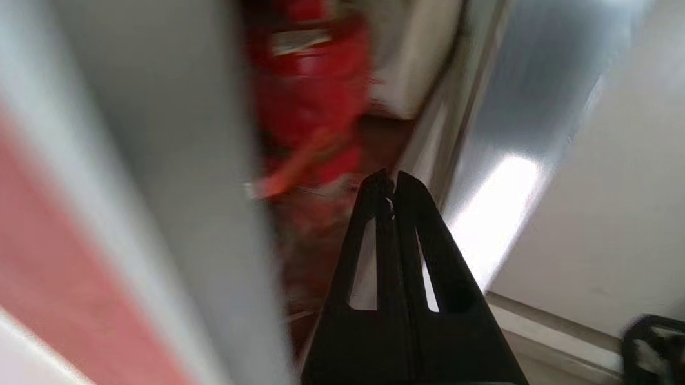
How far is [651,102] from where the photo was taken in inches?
29.24

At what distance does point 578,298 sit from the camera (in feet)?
3.708

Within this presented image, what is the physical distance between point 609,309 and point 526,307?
219 millimetres

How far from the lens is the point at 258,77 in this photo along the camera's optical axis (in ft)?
0.998

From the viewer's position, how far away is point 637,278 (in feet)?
3.271

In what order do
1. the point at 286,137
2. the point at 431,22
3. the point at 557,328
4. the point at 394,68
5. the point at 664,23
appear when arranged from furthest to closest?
the point at 557,328
the point at 664,23
the point at 431,22
the point at 394,68
the point at 286,137

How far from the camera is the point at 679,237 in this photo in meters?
0.884

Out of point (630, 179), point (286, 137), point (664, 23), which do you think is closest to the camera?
point (286, 137)

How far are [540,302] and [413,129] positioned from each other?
0.901 meters

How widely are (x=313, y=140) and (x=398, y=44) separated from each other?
0.192m

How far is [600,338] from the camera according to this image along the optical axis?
1194mm

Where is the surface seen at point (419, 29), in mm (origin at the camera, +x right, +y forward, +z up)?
(90, 497, 190)

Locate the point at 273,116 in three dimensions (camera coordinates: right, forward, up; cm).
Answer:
(-5.1, 32.0, 5.7)

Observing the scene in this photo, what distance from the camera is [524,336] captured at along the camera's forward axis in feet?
4.365

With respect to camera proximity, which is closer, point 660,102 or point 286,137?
point 286,137

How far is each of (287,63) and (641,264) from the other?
103.3 centimetres

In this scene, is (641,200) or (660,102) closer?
(660,102)

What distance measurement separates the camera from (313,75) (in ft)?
0.984

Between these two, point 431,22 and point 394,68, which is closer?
point 394,68

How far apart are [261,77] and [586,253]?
0.993 m

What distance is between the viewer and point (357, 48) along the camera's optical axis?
302 mm

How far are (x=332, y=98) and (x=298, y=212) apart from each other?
4.83 inches

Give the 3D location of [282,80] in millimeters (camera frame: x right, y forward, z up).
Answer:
(-42, 303, 79)
